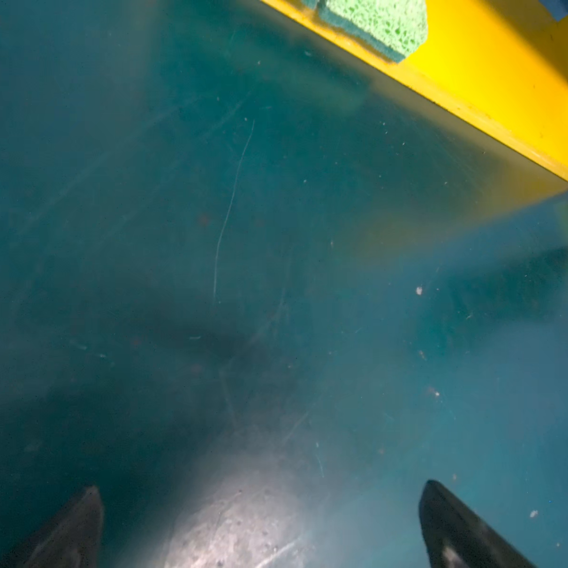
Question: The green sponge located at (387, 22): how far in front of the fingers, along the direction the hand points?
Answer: 16.5 centimetres from the fingertips.

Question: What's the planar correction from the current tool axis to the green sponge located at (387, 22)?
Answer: It's 7.4 centimetres to the right and 14.1 centimetres up.

